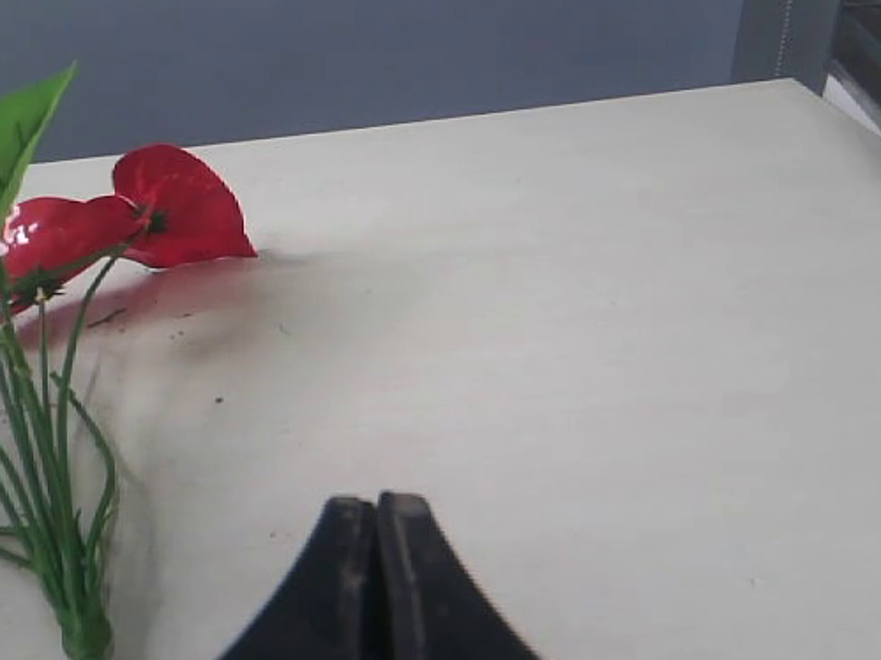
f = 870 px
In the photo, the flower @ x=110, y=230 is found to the left of the gripper.
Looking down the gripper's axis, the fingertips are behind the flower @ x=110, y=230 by 13.5 in.
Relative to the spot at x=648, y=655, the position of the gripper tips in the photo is higher.
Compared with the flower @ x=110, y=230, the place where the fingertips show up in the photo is lower.
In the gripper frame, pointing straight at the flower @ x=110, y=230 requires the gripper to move down.
